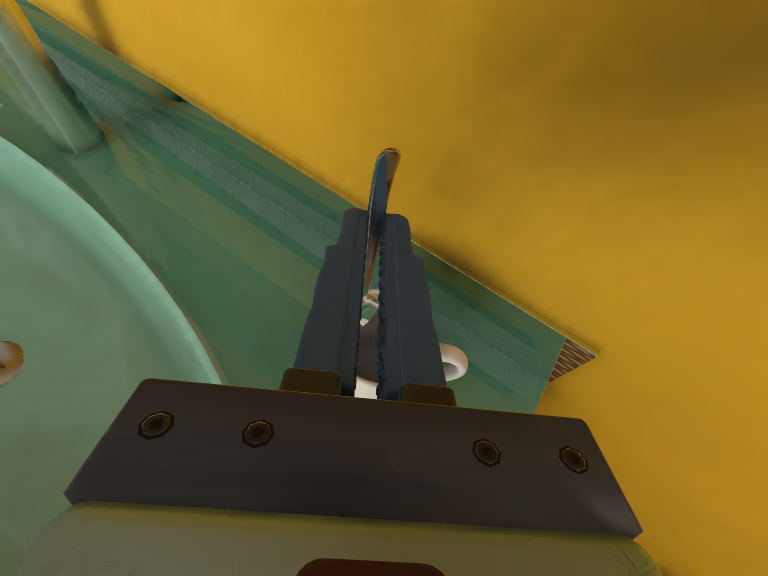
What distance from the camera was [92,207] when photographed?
0.395 m

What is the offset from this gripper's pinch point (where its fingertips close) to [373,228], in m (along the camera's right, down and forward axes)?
(0.000, 0.001, -0.005)

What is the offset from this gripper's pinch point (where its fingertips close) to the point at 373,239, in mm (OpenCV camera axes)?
(0, 5, 0)

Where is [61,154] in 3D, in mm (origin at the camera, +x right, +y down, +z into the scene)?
(-390, -162, 431)

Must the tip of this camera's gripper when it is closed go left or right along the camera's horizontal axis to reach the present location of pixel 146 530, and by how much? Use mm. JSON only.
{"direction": "left", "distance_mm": 24}

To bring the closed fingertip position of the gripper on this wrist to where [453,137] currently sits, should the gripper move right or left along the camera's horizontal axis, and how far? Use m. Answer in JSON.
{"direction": "right", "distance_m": 0.052}

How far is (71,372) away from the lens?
0.407 m

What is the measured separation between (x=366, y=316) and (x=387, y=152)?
127 millimetres

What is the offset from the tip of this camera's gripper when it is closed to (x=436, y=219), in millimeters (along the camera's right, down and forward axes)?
(50, -31, 140)

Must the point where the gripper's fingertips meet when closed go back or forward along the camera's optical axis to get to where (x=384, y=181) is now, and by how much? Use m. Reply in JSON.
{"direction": "back", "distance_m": 0.023}

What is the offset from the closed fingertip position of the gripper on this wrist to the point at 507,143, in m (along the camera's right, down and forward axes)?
(0.083, -0.063, 0.059)

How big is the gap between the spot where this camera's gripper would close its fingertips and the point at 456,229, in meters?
0.152

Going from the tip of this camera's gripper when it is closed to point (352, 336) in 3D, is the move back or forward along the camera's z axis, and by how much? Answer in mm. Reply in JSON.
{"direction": "back", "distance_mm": 74}

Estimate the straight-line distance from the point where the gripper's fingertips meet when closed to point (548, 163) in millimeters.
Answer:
128

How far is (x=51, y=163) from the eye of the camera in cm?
42.1

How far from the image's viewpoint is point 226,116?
381mm

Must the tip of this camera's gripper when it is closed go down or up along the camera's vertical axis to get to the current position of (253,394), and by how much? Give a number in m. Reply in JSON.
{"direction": "down", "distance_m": 0.046}

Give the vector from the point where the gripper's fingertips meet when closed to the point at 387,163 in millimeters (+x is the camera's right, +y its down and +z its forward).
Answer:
(6, -19, -31)
